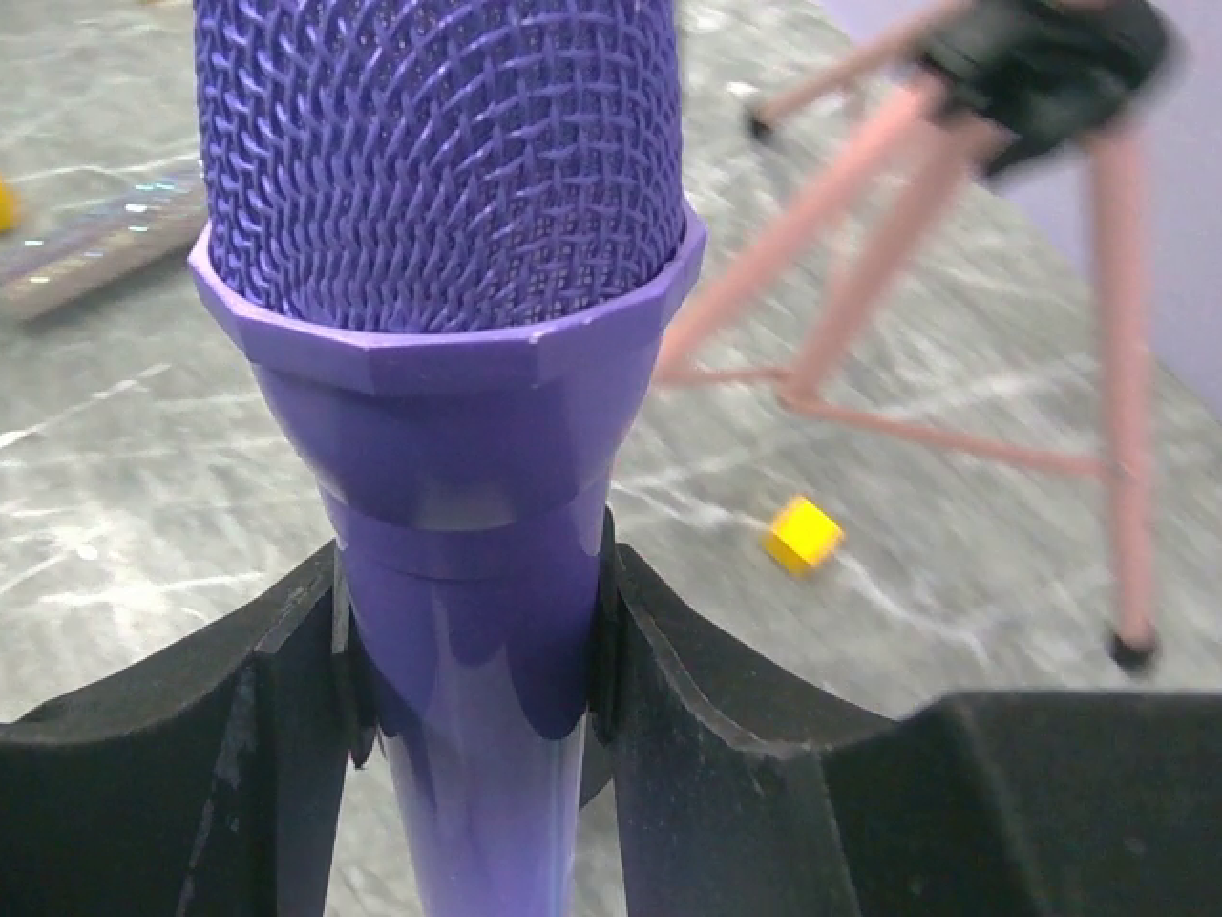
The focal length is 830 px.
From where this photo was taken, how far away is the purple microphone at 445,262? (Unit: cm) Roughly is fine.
7 cm.
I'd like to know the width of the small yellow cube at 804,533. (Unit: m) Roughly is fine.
0.03 m.
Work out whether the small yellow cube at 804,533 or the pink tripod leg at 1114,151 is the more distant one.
The small yellow cube.
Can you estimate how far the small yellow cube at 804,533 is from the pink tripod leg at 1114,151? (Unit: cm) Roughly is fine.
22 cm.
